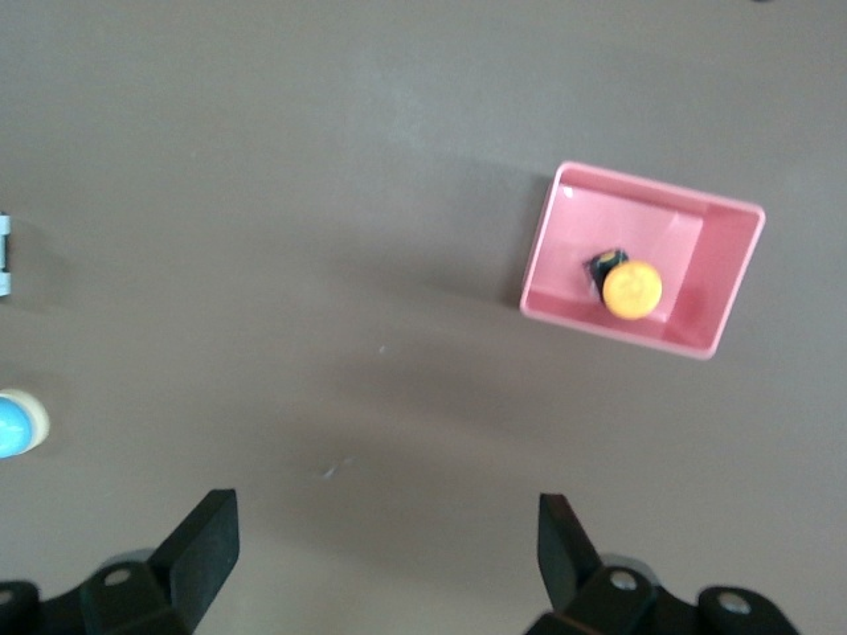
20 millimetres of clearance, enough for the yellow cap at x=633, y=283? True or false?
False
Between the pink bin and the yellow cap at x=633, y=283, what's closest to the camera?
yellow cap
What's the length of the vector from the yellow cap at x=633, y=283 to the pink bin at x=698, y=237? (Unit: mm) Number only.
111
